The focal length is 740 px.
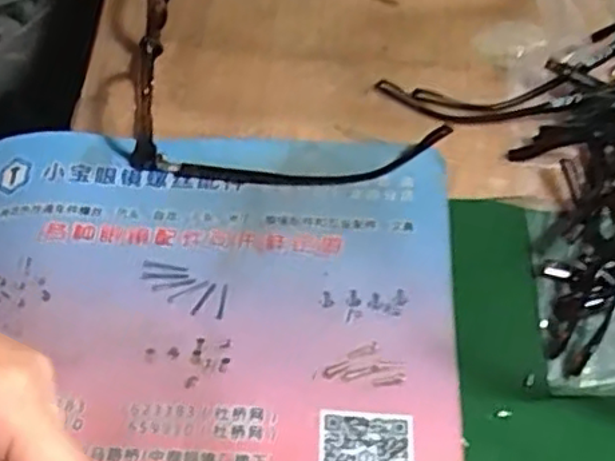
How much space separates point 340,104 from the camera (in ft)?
1.333

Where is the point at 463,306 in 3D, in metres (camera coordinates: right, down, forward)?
(0.073, 0.036, 0.352)

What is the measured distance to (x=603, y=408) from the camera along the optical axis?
1.068ft

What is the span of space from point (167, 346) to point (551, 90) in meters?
0.241

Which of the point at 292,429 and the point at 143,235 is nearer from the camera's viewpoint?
the point at 292,429

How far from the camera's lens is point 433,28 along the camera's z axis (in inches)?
17.20

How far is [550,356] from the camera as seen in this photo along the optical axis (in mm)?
338

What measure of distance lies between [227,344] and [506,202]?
6.23 inches

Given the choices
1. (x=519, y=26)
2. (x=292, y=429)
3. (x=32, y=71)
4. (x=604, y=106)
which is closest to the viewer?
(x=292, y=429)

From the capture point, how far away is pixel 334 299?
34.5 cm

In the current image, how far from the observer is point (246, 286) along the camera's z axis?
1.132ft

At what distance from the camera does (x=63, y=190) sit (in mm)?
365

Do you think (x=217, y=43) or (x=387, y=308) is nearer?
(x=387, y=308)

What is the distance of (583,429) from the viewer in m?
0.323

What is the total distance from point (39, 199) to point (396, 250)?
0.177 metres

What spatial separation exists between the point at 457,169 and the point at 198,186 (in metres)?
0.133

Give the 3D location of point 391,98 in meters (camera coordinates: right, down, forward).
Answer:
(0.045, -0.071, 0.410)

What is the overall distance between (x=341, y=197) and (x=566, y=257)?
109 mm

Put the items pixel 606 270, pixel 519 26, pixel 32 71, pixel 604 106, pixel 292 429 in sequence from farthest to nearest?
pixel 32 71
pixel 519 26
pixel 604 106
pixel 606 270
pixel 292 429

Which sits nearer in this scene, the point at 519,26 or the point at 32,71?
the point at 519,26

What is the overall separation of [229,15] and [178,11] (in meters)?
0.029

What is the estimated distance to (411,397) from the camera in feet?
1.068

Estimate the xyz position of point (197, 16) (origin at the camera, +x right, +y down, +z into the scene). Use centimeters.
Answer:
(-6.3, -12.2, 42.8)
